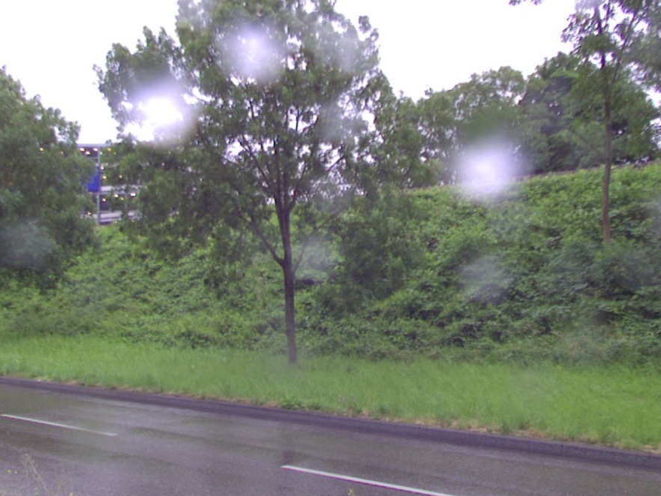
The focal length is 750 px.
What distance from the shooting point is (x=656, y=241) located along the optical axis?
2010 centimetres

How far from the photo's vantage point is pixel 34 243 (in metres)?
23.8

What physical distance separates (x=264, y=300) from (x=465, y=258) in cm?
648

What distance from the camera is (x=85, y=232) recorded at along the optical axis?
27823 millimetres

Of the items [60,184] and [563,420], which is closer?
[563,420]

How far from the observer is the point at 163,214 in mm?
16418

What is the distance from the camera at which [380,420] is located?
10.9 m

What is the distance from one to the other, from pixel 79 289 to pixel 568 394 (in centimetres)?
2663

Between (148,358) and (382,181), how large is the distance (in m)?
8.65

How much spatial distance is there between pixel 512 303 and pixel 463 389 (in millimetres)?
7740

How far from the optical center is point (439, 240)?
24663 millimetres

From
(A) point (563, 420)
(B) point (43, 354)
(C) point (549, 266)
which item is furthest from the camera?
(B) point (43, 354)

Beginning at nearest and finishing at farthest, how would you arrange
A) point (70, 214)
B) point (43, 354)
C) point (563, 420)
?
1. point (563, 420)
2. point (43, 354)
3. point (70, 214)

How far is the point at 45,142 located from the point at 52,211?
3.96 metres

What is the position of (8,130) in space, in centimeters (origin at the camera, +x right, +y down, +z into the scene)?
(-1070, -378, 2454)

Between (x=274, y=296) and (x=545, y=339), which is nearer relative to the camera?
(x=545, y=339)

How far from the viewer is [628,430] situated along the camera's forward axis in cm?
934

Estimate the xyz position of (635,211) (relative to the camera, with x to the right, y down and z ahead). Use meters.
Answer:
(8.64, -0.97, 21.90)

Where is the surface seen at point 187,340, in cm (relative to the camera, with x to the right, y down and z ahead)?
(-458, 284, 2345)

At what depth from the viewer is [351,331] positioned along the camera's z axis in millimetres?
21027

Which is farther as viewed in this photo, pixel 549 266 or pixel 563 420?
pixel 549 266

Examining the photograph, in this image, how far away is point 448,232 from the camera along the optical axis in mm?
23923

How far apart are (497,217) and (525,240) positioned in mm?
3016
